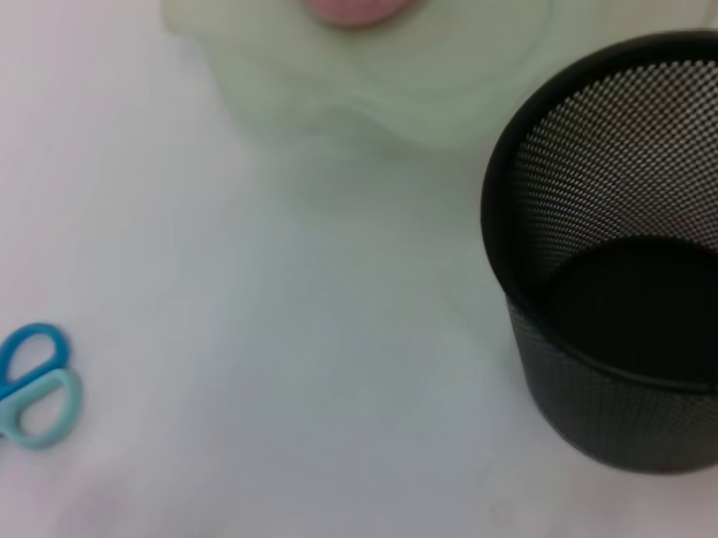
Operator: What depth would a depth sensor at the camera report for the surface at (124, 417)? Give it in inches. Format: JSON
Robot: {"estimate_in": 11.0}
Operator: distance from camera to the surface at (617, 532)? Give it in inches. Format: JSON
Robot: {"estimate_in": 8.4}
Operator: Is it more than 20 inches from the camera to the surface at (370, 16)? Format: JSON
Robot: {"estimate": false}
Operator: Let me know the depth of the surface at (253, 283). Give it in inches. Format: JSON
Robot: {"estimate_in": 11.3}
Operator: Judging from the image, how far is the surface at (124, 417) from the surface at (370, 16)? Give it in inches. Format: JSON
Robot: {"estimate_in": 7.5}
Operator: Give me the depth of the surface at (239, 164). Give it in inches. Format: JSON
Robot: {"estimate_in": 12.4}
Operator: Find the distance between the surface at (486, 212) and the camera. Give it in inches. Format: JSON
Robot: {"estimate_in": 6.0}
